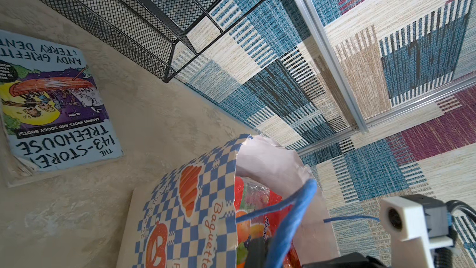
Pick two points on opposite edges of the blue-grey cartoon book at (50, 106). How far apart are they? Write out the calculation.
True size ≈ 19.8 cm
Endpoints: (36, 39), (63, 169)
Apparent size = √((63 − 36)² + (169 − 39)²) = 133 px
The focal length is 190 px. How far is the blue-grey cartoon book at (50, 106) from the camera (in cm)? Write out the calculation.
Depth = focal length × true size / apparent size = 190 × 19.8 / 133 = 28.3 cm
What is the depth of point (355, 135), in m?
0.952
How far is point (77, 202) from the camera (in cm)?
28.6
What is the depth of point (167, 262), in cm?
19.4
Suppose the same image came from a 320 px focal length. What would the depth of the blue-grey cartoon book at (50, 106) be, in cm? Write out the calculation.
Depth = focal length × true size / apparent size = 320 × 19.8 / 133 = 47.6 cm
